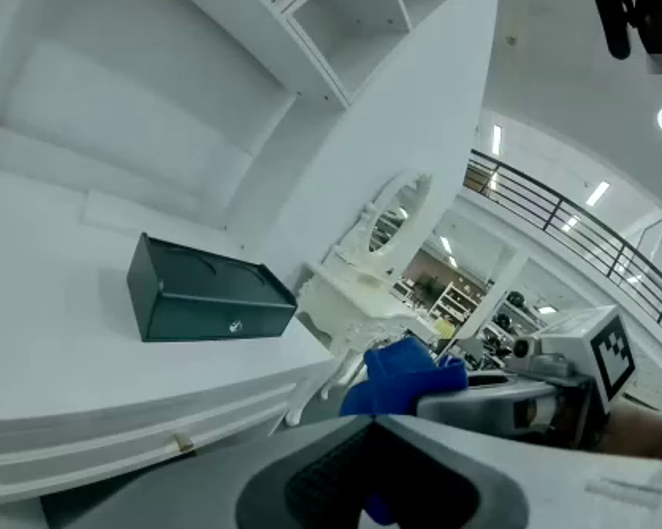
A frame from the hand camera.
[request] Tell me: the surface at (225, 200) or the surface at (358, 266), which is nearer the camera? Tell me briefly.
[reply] The nearer one is the surface at (225, 200).
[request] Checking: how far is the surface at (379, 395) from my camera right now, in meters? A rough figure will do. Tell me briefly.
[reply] Somewhere near 0.14 meters.
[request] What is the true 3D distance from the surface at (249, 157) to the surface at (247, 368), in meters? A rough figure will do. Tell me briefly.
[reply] It comes to 0.68 meters.
